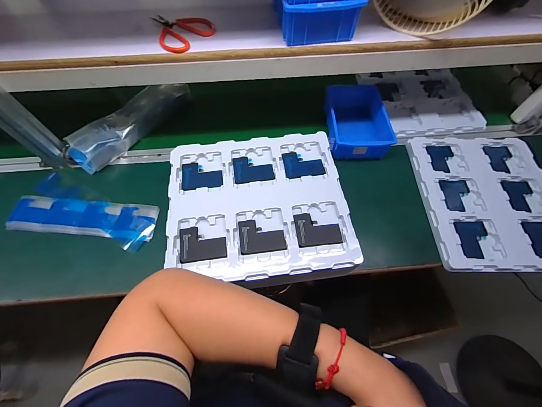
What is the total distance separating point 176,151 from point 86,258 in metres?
0.277

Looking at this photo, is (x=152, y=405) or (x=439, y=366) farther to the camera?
(x=439, y=366)

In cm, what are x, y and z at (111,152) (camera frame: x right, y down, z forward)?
(-37.2, -11.8, 59.0)

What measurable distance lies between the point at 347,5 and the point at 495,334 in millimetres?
1303

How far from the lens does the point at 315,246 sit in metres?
0.426

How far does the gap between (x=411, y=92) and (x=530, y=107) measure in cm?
27.3

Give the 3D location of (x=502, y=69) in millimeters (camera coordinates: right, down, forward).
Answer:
(673, -388, 738)

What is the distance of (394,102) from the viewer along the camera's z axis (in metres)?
0.692

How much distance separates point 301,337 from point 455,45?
1.847 feet

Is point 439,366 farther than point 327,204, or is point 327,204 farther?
point 439,366

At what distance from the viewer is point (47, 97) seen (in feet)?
2.445

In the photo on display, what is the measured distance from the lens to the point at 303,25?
411mm

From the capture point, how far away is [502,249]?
0.492 metres

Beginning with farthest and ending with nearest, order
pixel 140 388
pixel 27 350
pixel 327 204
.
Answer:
pixel 27 350 > pixel 327 204 > pixel 140 388

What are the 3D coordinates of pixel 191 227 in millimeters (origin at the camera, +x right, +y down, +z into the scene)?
(-138, 41, 439)

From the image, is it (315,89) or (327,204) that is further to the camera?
(315,89)

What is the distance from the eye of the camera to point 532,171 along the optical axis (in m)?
0.567

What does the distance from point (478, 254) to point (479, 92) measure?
2.053 feet

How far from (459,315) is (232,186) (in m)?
1.245

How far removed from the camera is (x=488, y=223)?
51.5cm

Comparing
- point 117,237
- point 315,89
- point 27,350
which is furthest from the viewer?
point 27,350

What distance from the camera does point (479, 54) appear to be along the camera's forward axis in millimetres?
784

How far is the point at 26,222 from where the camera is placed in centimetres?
51.7
